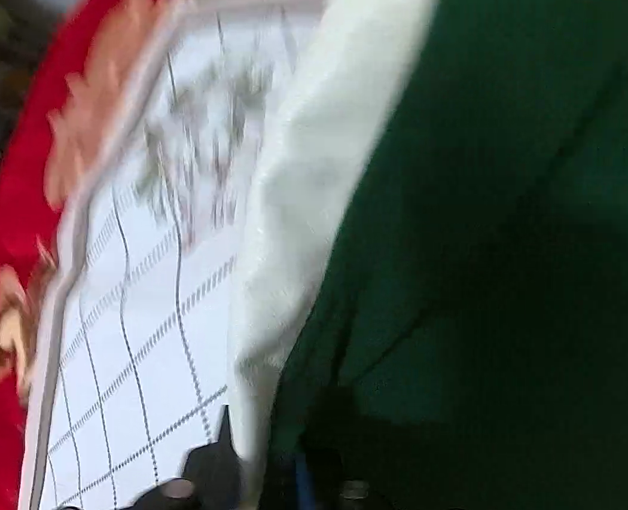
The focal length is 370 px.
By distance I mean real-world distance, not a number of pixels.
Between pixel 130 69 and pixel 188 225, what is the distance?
0.276 m

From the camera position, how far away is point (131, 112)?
360 millimetres

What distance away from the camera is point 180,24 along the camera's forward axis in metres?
0.367

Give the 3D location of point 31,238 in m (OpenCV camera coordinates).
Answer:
(-0.383, -0.043, 0.394)

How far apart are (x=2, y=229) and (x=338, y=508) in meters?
0.627

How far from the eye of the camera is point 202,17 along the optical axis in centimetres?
35.3

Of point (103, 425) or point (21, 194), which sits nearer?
point (103, 425)

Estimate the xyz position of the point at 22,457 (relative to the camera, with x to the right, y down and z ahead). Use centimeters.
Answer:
(-42.1, 27.4, 33.7)

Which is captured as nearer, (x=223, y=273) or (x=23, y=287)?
(x=223, y=273)

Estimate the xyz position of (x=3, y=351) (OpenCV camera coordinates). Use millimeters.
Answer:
(-458, 120, 381)

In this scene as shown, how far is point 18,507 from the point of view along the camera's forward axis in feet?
1.041

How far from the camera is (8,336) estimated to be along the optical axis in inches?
14.89

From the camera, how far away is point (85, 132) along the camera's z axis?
0.392 metres

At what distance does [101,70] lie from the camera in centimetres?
41.2

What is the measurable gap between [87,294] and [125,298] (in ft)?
0.215

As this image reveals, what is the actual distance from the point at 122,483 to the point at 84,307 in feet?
0.615

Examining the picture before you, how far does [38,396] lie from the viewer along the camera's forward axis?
0.329 m

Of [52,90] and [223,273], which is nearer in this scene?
[223,273]

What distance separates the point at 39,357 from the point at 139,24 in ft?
1.560

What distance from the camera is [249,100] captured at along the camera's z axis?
291mm

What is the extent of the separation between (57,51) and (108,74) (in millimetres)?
220
